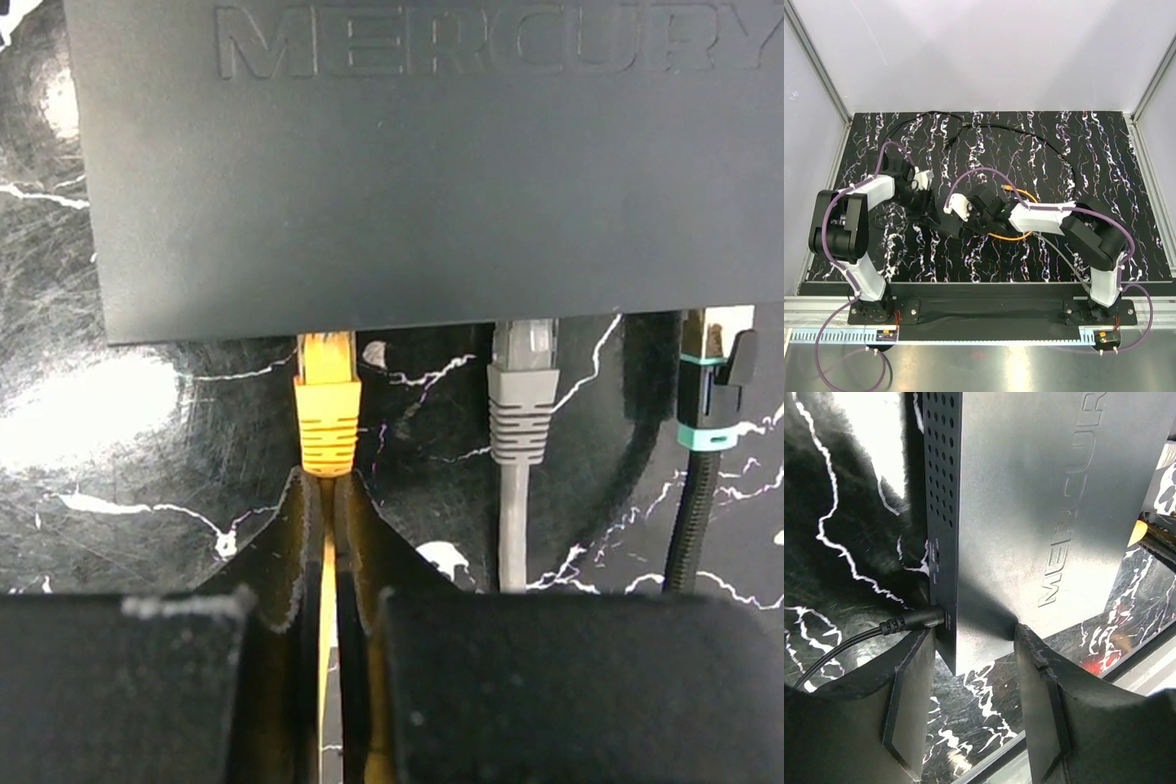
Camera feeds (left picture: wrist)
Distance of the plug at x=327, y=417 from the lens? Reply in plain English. The depth is 5.4 inches.
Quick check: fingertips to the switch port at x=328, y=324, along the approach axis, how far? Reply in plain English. It's 0.2 inches.
